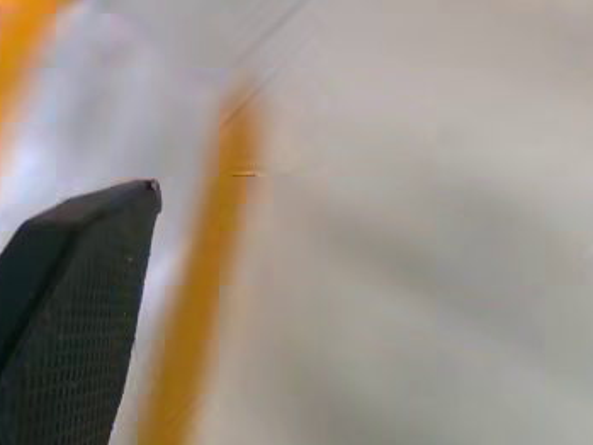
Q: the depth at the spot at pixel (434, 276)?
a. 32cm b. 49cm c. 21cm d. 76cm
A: c.
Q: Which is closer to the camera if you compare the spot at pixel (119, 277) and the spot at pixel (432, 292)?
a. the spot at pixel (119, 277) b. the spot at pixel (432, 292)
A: a.
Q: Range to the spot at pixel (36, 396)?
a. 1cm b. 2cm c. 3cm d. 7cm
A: d.
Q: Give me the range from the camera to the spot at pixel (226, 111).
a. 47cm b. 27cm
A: b.
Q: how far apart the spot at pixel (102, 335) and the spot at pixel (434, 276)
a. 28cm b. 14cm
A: b.
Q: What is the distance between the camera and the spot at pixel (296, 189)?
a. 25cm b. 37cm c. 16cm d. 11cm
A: a.
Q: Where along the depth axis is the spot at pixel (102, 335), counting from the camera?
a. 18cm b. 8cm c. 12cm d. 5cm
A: b.
